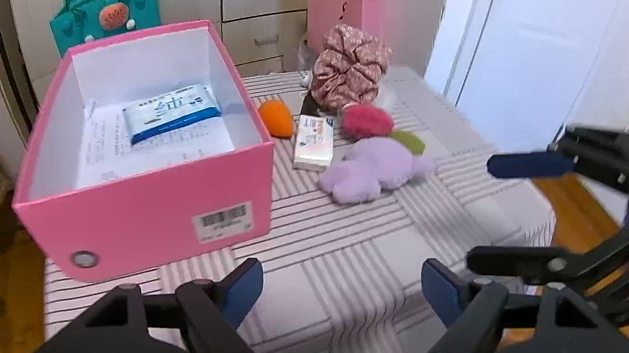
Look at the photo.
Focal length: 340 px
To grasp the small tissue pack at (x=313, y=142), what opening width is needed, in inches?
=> 1.7
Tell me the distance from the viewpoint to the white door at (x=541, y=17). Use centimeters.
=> 80.0
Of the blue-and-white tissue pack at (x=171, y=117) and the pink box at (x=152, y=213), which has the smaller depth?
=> pink box
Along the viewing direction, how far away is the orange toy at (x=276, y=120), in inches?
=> 15.5
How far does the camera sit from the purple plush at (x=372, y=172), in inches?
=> 13.6
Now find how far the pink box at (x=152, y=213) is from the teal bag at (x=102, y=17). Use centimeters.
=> 73.2
